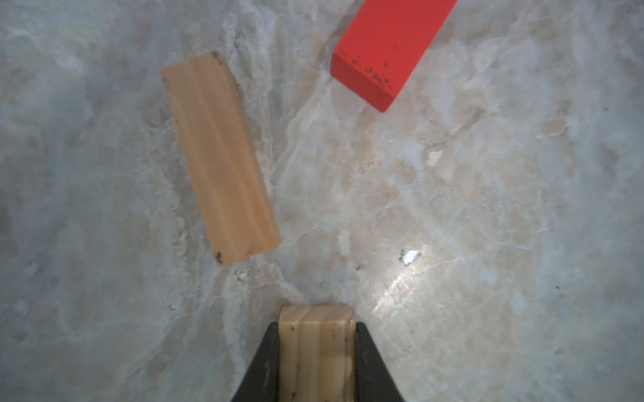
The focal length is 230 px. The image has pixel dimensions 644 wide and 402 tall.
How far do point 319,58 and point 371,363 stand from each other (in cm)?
11.3

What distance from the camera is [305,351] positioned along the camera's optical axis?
0.084 m

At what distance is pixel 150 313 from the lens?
9.9cm

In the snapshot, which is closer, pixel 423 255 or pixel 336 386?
pixel 336 386

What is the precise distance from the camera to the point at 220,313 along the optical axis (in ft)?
0.328

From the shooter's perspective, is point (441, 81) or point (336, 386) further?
point (441, 81)

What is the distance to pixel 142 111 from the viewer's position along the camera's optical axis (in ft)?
0.325

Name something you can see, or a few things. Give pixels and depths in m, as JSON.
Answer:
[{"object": "short tan brick", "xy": [317, 351], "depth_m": 0.084}, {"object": "long tan brick", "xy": [219, 156], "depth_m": 0.087}, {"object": "flat red brick", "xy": [390, 52], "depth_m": 0.086}]

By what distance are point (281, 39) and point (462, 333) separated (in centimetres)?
14.9

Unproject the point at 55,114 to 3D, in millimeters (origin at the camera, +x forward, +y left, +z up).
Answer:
(98, 114, 37)

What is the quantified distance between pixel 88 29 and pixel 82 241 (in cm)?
8.7

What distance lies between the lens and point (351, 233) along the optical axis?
3.99 inches

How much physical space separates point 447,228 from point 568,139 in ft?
0.223

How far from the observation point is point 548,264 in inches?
4.07

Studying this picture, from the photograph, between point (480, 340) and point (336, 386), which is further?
point (480, 340)

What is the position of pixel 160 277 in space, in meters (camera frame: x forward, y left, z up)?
(0.099, 0.069, -0.030)

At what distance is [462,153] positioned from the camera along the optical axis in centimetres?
10.3

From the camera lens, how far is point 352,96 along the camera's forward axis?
10.1cm
